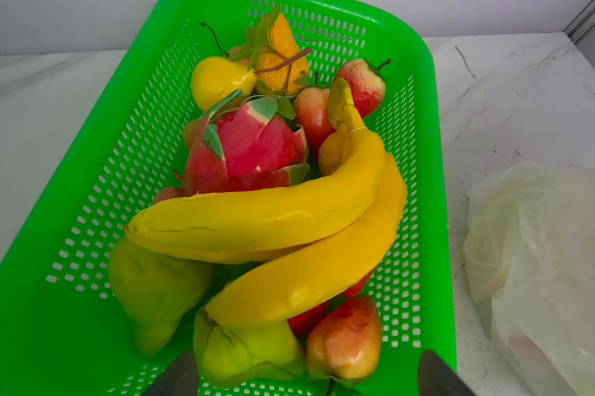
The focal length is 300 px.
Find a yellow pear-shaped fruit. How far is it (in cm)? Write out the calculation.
Position in the image: (218, 75)
Endpoints: (191, 86), (256, 78)
Apparent size = sqrt((256 - 191)**2 + (86 - 78)**2) = 65 px
Actual size ~ 6.4 cm
Depth = focal length * actual size / apparent size = 300 * 6.4 / 65 = 29.5 cm
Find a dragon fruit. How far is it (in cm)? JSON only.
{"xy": [247, 154], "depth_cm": 21.9}
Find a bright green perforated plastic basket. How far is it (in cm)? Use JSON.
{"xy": [63, 372], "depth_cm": 16.3}
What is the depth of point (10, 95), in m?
0.31
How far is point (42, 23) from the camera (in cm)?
33.1
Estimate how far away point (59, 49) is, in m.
0.36
